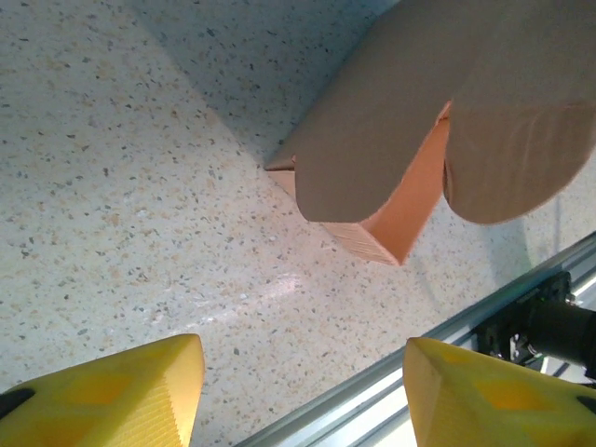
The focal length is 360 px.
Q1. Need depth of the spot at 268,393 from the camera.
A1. 24.8 centimeters

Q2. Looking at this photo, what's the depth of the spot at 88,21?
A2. 17.2 centimeters

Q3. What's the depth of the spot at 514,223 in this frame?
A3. 40.3 centimeters

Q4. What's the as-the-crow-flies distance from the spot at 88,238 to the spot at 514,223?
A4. 41.3 centimeters

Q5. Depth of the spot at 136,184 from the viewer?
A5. 19.1 centimeters

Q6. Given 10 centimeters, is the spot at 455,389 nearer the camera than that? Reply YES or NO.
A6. YES

